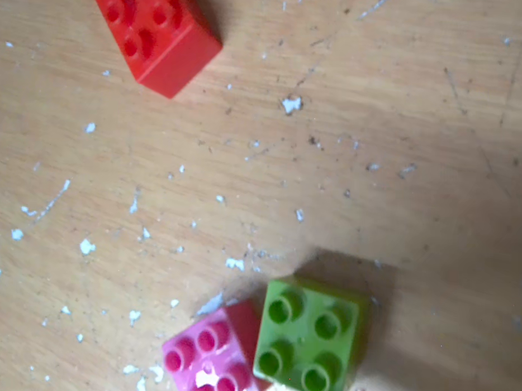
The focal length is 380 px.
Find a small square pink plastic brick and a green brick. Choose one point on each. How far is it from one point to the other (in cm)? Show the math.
Small square pink plastic brick: pixel (209, 356), depth ≈ 13.4 cm
Green brick: pixel (313, 328), depth ≈ 11.6 cm
Offset across the image ≈ 3.9 cm
Depth offset = 13.4 - 11.6 = 1.8 cm
Distance = sqrt(offset across the image^2 + depth offset^2) = sqrt(3.9^2 + 1.8^2) = 4.3 cm
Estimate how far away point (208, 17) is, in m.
0.16
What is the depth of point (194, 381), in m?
0.14
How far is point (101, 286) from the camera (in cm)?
17.7
